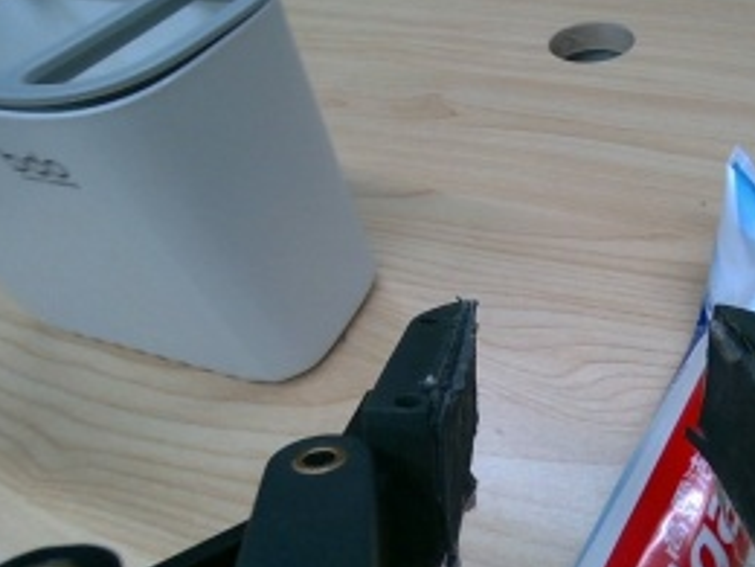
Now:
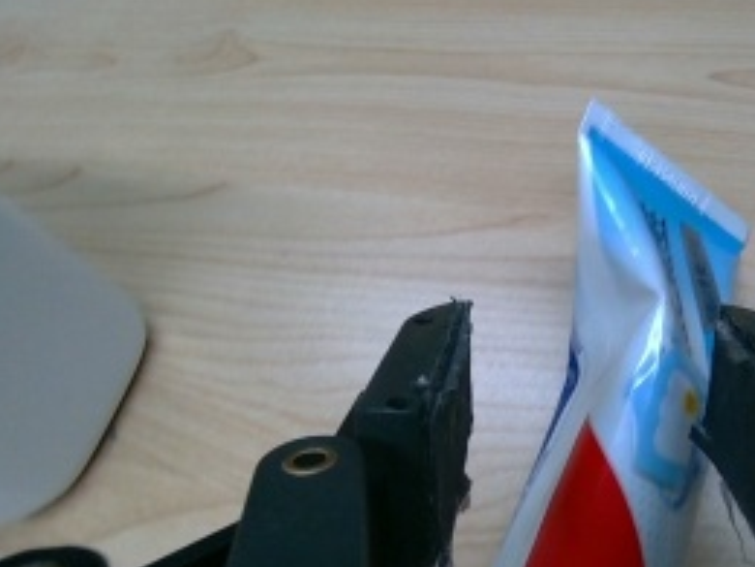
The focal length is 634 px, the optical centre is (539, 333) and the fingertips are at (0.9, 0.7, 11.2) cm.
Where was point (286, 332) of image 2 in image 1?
[476, 287]
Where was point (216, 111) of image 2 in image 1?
[425, 144]
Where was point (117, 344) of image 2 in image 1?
[355, 276]
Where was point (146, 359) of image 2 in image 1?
[371, 294]
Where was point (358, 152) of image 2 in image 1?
[535, 181]
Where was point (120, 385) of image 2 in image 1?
[352, 307]
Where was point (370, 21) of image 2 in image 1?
[544, 100]
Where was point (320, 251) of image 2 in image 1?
[505, 240]
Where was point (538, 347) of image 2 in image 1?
[670, 316]
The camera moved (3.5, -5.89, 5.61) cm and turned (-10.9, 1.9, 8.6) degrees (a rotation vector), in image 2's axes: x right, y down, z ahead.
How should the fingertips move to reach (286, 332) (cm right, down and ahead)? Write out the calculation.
In image 1: (476, 287)
Lens distortion: small
Without the rotation = (476, 287) rotated by (10.9, -1.9, -8.6) degrees = (437, 175)
Parallax in y = 175 - 332 = -157 px
Pixels from centre = 175 - 333 = -158 px
Depth = (focal length × move down - pixels from centre × move ahead) / parallax = (634 × (-5.89) - (-158) × 5.61) / (-157) = (-3734.26 - (-886.38)) / (-157) = -2847.88 / (-157) = 18.1 cm
Right of the camera = (x - centre x) × depth / focal length = (286 - 539) × 18.1 / 634 = -7.2 cm
Down from the camera = (y - centre y) × depth / focal length = (332 - 333) × 18.1 / 634 = 0.0 cm
From the fingertips = (right, down, depth) - fingertips = (-7.2, 0.0, 18.1) - (0.9, 0.7, 11.2) = (-8.1, -0.7, 6.9) cm
Would the fingertips close on that exact spot? no
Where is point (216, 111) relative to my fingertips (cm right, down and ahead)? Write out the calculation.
In image 1: (425, 144)
Lens distortion: small
Without the rotation = (425, 144) rotated by (10.9, -1.9, -8.6) degrees = (354, 25)
Parallax in x = 354 - 216 = 138 px
Pixels from centre = 354 - 539 = -185 px
Depth = (focal length × move right - pixels from centre × move ahead) / parallax = (634 × 3.5 - (-185) × 5.61) / 138 = (2219 - (-1037.85)) / 138 = 3256.85 / 138 = 23.6 cm
Right of the camera = (x - centre x) × depth / focal length = (216 - 539) × 23.6 / 634 = -12.0 cm
Down from the camera = (y - centre y) × depth / focal length = (111 - 333) × 23.6 / 634 = -8.3 cm
From the fingertips = (right, down, depth) - fingertips = (-12.0, -8.3, 23.6) - (0.9, 0.7, 11.2) = (-12.9, -9.0, 12.4) cm
Would the fingertips close on that exact spot? no
